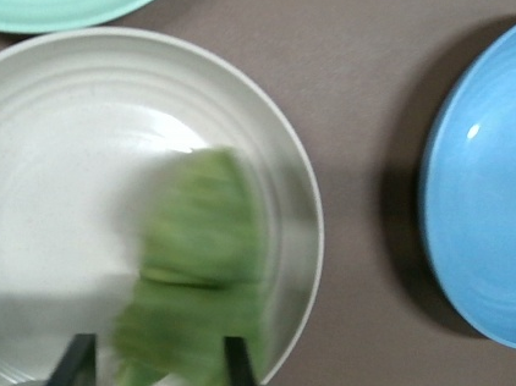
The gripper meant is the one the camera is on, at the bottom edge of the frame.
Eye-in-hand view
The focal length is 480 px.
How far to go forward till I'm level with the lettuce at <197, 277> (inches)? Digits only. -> 1.9
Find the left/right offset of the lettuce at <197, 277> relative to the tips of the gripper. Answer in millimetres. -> right: 14
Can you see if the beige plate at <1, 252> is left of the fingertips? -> yes
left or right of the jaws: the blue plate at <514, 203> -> right
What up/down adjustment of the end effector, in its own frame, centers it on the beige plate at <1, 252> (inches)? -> up: 1.3
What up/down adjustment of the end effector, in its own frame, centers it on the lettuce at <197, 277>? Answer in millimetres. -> up: 22
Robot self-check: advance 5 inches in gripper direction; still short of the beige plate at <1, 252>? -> no
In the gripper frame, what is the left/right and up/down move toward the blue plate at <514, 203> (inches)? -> right: 7.9 and up: 1.9
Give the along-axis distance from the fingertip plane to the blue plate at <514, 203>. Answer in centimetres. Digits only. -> 11.4
